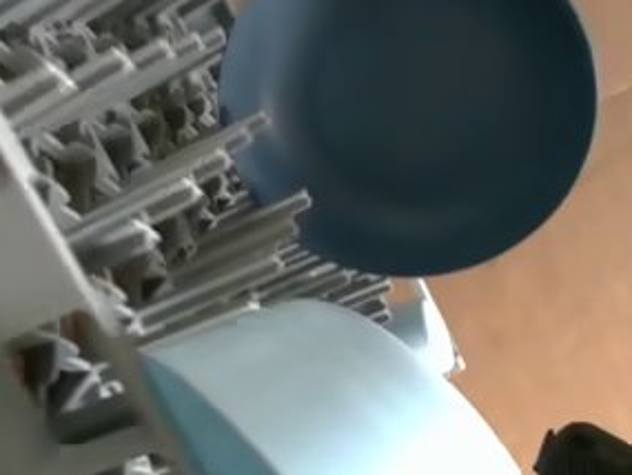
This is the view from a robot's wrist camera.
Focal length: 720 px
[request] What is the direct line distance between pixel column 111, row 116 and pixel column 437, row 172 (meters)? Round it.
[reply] 0.19m.
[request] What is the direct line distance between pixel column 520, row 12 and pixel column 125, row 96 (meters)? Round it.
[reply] 0.21m.
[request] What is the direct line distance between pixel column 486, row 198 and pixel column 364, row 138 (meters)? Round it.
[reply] 0.08m.
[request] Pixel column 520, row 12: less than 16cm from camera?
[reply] No.
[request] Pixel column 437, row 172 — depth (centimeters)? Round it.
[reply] 44cm.
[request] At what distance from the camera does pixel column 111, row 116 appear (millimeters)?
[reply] 387mm.
